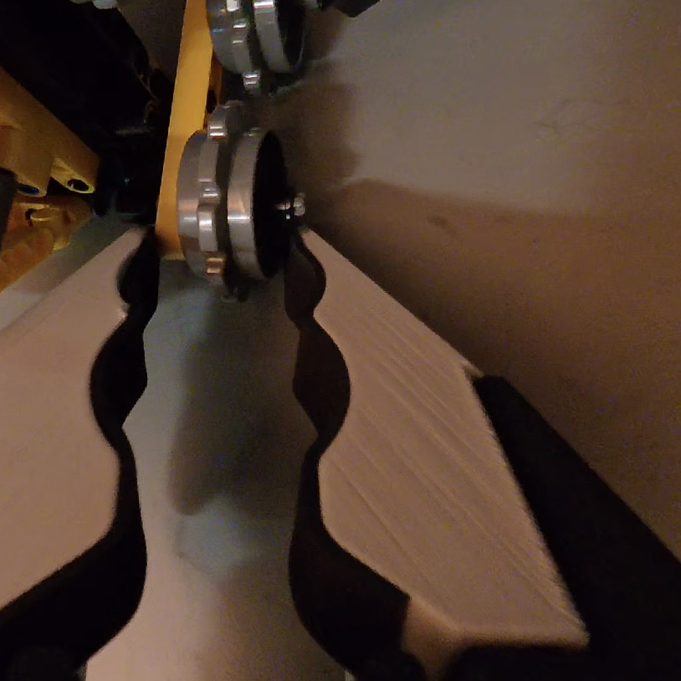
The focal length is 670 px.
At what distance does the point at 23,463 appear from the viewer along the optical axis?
75mm

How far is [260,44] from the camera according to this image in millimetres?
137

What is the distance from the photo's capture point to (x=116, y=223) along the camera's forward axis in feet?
0.534

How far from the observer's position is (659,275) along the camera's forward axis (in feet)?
0.468

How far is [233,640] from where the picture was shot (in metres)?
0.140

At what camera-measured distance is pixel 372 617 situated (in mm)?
71
